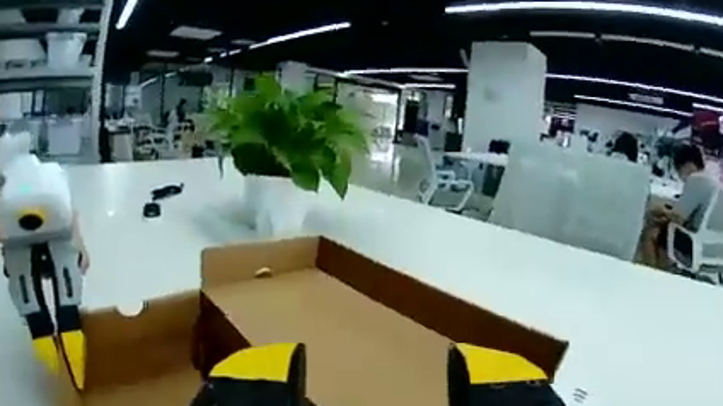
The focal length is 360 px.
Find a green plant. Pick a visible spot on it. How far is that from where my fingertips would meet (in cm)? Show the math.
Where the fingertips would meet: at (394, 334), depth ≈ 12.8 cm
Green plant: at (277, 132), depth ≈ 69.6 cm
Ahead = object depth − fingertip depth = 69.6 − 12.8 = 56.8 cm
Right of the fingertips ≈ -18.6 cm
Down from the fingertips ≈ -16.5 cm
Total distance = √(ahead² + right² + down²) = √(56.8² + (-18.6)² + (-16.5)²) = 62.0 cm
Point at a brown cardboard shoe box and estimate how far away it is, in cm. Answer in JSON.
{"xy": [375, 328], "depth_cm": 30.3}
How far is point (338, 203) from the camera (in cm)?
110.0
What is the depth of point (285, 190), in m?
0.736
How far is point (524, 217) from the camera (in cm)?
98.2
